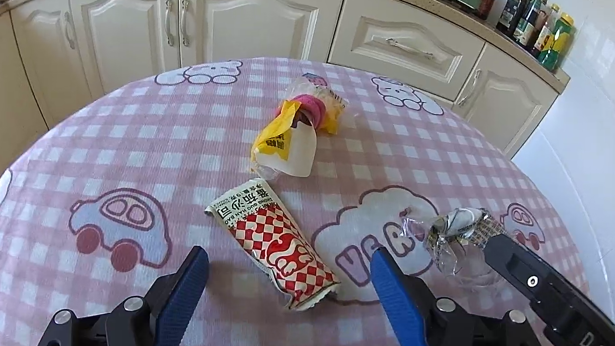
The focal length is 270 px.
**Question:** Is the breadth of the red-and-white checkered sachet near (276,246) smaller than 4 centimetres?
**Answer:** yes

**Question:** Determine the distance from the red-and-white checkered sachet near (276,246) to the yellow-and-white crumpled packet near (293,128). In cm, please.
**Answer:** 6.2 centimetres

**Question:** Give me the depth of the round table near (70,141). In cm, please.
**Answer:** 15.1 centimetres

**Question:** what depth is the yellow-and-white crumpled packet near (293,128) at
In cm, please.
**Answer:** 14.3 centimetres

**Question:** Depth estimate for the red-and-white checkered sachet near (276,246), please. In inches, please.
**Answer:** 4.9 inches

